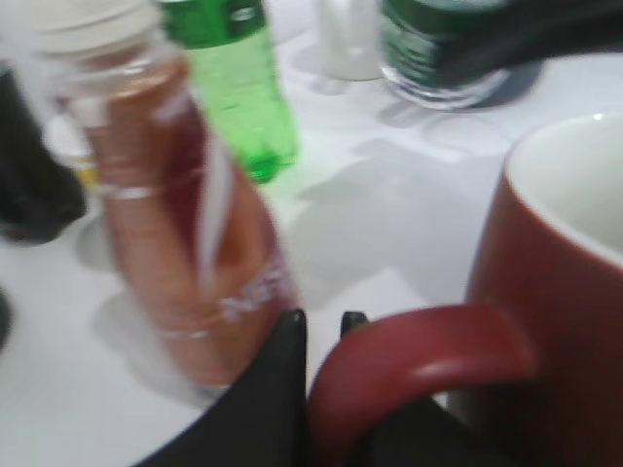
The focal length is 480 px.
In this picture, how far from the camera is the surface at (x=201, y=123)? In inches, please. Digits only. 5.4
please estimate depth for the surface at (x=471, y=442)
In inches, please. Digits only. 2.6
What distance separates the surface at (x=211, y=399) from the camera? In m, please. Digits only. 0.187
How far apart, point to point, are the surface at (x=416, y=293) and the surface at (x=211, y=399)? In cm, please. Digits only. 10.1
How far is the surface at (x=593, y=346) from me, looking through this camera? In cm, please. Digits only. 6.3
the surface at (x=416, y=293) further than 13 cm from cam yep
